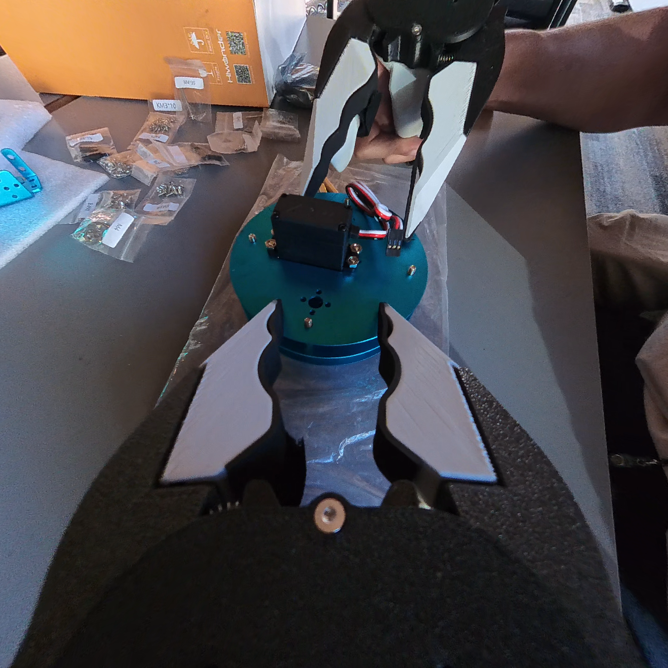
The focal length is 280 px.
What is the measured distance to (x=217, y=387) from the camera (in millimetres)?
85

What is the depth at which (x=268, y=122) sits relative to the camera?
0.31 metres

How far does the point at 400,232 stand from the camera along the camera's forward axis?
167 mm

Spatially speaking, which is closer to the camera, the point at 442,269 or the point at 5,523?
the point at 5,523

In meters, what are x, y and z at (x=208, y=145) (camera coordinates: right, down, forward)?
(-0.129, -0.193, 0.287)

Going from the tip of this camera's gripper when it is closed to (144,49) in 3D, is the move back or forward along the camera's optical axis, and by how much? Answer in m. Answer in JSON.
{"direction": "forward", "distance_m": 0.142}

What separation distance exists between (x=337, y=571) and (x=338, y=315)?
118 mm

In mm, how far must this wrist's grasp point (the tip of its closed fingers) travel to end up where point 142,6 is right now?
368

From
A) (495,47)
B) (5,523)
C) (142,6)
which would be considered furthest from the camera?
(142,6)

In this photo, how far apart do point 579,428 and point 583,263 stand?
14.6 centimetres

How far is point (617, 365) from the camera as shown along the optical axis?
323 millimetres

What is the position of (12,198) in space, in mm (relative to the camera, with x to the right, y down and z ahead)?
(-269, -114, 235)

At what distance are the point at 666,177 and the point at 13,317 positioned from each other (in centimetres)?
275.1

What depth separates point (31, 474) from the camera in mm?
149

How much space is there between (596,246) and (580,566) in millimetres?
465

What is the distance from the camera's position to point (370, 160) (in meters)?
0.30

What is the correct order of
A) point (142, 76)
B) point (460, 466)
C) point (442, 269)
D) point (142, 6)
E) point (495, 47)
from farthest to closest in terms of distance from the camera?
point (142, 76), point (142, 6), point (442, 269), point (495, 47), point (460, 466)

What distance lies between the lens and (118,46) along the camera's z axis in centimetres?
29.4

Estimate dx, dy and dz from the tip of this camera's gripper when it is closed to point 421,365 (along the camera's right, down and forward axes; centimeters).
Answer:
(2.9, 2.5, -5.9)

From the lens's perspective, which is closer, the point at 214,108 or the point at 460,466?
the point at 460,466

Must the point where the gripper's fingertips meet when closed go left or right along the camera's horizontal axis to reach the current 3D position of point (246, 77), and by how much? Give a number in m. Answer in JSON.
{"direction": "left", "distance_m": 0.096}

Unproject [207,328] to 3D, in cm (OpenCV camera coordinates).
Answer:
(-8.8, -0.4, 19.4)

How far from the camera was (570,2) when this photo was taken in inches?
59.90

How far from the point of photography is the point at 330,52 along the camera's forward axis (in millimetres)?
174

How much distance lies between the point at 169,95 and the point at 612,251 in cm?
57.9

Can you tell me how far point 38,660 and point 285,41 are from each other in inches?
21.99

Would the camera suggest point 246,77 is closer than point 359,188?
No
